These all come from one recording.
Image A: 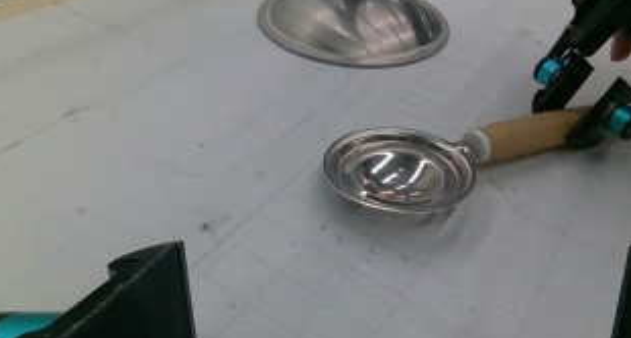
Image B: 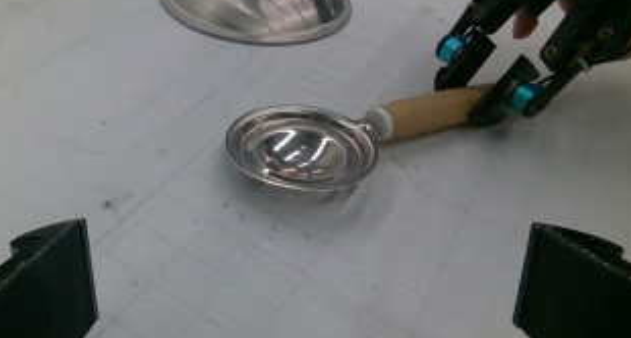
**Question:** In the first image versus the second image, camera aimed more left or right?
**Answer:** left

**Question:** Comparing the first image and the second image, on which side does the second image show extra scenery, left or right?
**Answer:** right

